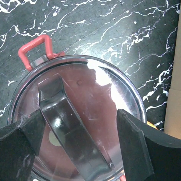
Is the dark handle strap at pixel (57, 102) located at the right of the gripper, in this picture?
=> no
